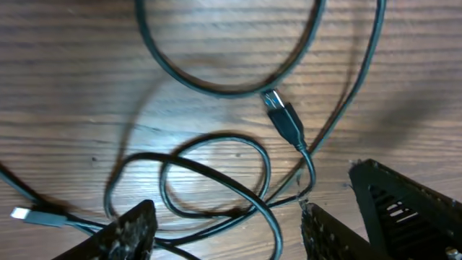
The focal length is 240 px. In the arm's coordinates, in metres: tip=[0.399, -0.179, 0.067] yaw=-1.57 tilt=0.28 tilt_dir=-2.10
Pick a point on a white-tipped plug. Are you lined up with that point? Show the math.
White-tipped plug: at (22, 214)
Where the gripper would land: (204, 120)
Error right in the image ~ -0.129 m
Error up in the image ~ -0.058 m
Image right, in the arm's axes = (cos(yaw), sin(yaw)) = (cos(-1.57), sin(-1.57)) = (0.001, -1.000)
Image up, in the arm's axes = (-sin(yaw), cos(yaw)) = (1.000, 0.001)
Move = error right * image right + error up * image up = -0.129 * (0.001, -1.000) + (-0.058) * (1.000, 0.001) = (-0.058, 0.129) m
Goal = tip + move = (0.399, -0.179) + (-0.058, 0.129) = (0.341, -0.050) m
Length of the move = sqrt((-0.058)**2 + 0.129**2) = 0.141 m
Lined up (within 0.02 m)? 0.141 >= 0.02, so no
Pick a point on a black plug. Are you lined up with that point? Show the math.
Black plug: at (287, 121)
Where the gripper would land: (204, 120)
Error right in the image ~ 0.057 m
Error up in the image ~ -0.005 m
Image right, in the arm's axes = (cos(yaw), sin(yaw)) = (cos(-1.57), sin(-1.57)) = (0.001, -1.000)
Image up, in the arm's axes = (-sin(yaw), cos(yaw)) = (1.000, 0.001)
Move = error right * image right + error up * image up = 0.057 * (0.001, -1.000) + (-0.005) * (1.000, 0.001) = (-0.005, -0.057) m
Goal = tip + move = (0.399, -0.179) + (-0.005, -0.057) = (0.394, -0.236) m
Length of the move = sqrt((-0.005)**2 + (-0.057)**2) = 0.057 m
Lined up (within 0.02 m)? 0.057 >= 0.02, so no
